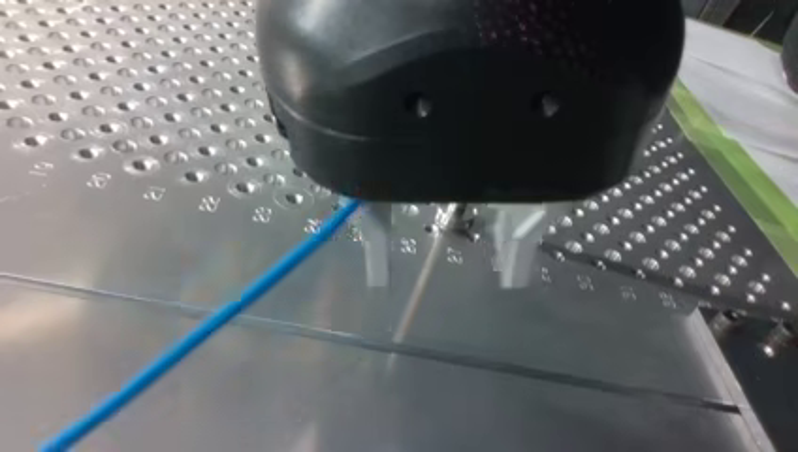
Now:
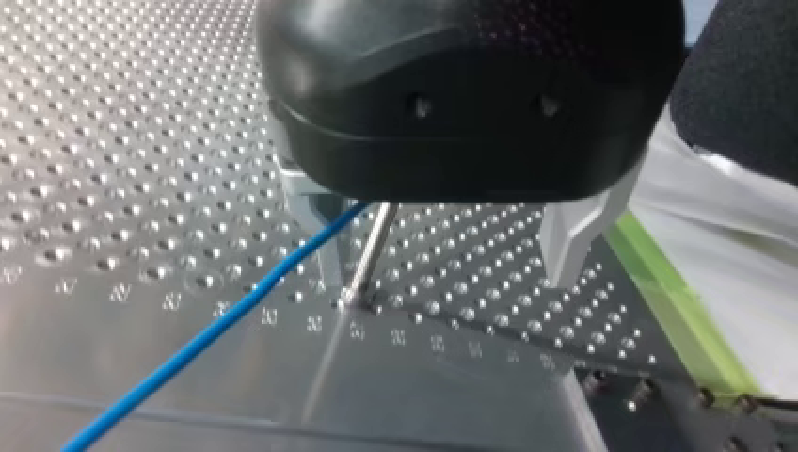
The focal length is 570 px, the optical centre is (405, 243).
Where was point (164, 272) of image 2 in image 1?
[252, 186]
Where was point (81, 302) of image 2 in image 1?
[169, 209]
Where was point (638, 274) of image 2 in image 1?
[762, 217]
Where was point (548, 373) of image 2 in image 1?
[669, 312]
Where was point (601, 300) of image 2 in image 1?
[723, 242]
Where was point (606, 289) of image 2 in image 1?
[728, 231]
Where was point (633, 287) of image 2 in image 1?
[757, 230]
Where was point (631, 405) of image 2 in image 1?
[768, 350]
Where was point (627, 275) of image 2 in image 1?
[750, 219]
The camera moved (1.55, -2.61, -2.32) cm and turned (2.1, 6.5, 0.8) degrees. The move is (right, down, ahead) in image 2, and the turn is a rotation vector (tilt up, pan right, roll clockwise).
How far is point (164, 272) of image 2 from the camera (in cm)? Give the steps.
Same point in image 1: (252, 186)
Lens distortion: small
Corrected for the turn = (252, 186) rotated by (-2.1, -6.5, -0.8) degrees = (180, 208)
Parallax in y = 208 - 272 = -64 px
Pixels from centre = 208 - 243 = -35 px
Depth = (focal length * move down - pixels from centre * move ahead) / parallax = (570 * (-2.61) - (-35) * (-2.32)) / (-64) = (-1487.7 - 81.2) / (-64) = -1568.9 / (-64) = 24.5 cm
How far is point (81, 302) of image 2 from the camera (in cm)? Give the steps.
Same point in image 1: (169, 209)
Lens distortion: small
Corrected for the turn = (169, 209) rotated by (-2.1, -6.5, -0.8) degrees = (89, 233)
Parallax in y = 233 - 302 = -69 px
Pixels from centre = 233 - 243 = -10 px
Depth = (focal length * move down - pixels from centre * move ahead) / parallax = (570 * (-2.61) - (-10) * (-2.32)) / (-69) = (-1487.7 - 23.2) / (-69) = -1510.9 / (-69) = 21.9 cm
